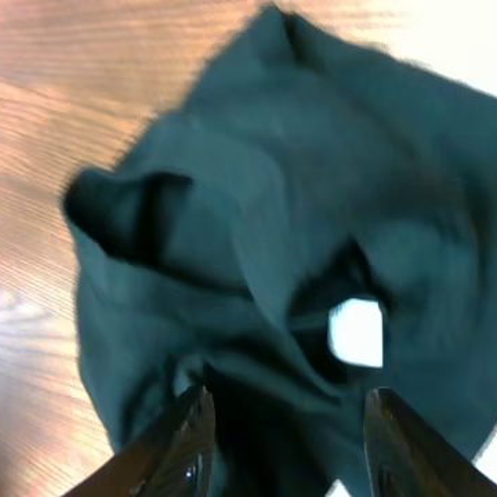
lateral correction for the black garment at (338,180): right
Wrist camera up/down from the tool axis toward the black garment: up
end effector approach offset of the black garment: 4.2 inches
